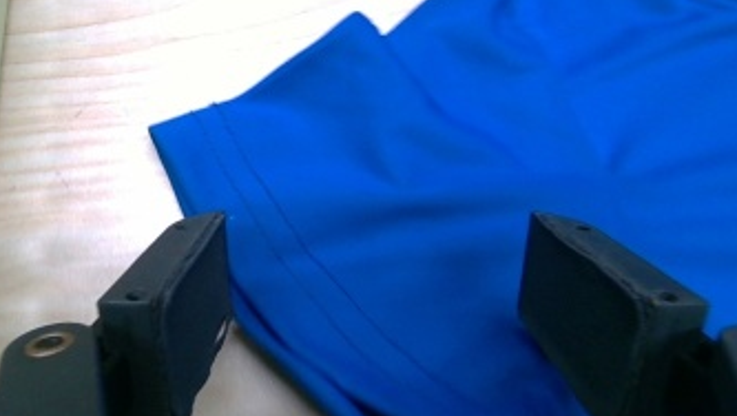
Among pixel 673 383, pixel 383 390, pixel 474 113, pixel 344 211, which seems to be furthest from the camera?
pixel 474 113

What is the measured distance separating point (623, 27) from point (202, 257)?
0.176 metres

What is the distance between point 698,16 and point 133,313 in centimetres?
22.2

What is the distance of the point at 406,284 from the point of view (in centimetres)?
12.0

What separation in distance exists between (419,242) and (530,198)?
3.3 cm

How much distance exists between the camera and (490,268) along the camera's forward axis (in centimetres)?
12.4

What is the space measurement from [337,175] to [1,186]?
0.088 meters

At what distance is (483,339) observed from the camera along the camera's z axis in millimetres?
115

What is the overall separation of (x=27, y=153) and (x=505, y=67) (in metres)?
0.144

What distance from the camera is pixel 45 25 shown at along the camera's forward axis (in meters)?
0.147

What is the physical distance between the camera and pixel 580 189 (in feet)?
0.464

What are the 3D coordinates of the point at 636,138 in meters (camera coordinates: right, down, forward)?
(0.083, -0.021, 0.155)

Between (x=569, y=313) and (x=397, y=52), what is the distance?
103 millimetres

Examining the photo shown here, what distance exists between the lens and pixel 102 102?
0.444 ft

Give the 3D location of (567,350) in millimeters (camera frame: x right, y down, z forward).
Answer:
(34, 25, 84)

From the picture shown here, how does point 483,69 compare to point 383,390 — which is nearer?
point 383,390

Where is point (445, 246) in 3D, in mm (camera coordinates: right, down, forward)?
(20, 10, 126)

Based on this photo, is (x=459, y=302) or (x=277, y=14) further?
(x=277, y=14)

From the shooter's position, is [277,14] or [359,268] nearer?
[359,268]

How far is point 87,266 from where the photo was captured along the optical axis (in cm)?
11.1

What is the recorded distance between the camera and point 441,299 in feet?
0.391

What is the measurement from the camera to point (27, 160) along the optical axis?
0.123 m

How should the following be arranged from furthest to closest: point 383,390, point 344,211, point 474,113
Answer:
point 474,113 > point 344,211 > point 383,390
